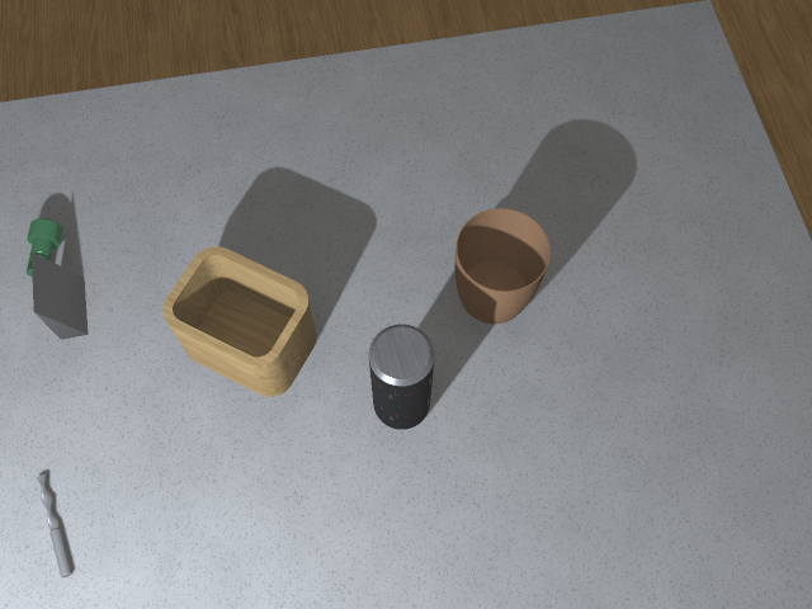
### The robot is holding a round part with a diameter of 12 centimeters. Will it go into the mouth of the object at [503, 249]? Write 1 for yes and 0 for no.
0

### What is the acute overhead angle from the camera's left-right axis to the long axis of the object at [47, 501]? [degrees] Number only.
67

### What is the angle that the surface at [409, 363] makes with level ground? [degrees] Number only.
0

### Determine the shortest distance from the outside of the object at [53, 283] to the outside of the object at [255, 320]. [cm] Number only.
10

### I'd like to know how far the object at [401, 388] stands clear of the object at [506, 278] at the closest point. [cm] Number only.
8

